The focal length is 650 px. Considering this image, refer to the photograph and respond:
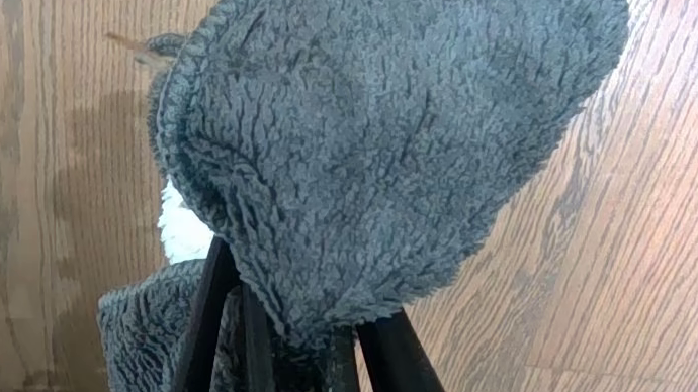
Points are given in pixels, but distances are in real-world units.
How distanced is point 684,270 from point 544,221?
0.392 feet

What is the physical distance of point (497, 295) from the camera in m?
0.52

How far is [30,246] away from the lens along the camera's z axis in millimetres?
451

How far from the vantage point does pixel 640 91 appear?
1.577ft

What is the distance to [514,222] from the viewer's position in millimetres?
500

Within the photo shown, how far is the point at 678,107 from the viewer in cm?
48.9

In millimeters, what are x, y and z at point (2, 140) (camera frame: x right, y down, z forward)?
(-242, -41, 424)

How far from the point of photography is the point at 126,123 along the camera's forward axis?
1.420ft

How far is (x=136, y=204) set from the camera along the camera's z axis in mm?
453

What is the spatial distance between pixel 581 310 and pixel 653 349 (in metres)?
0.07

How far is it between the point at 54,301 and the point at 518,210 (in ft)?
1.16

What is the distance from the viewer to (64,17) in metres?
0.41

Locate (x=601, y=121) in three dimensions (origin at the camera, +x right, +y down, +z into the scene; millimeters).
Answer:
(166, -50, 483)

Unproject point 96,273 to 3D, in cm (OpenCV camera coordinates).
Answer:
(-19.2, 5.7, 46.5)

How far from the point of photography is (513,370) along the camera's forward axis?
0.54 m

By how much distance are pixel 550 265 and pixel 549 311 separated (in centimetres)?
4.0
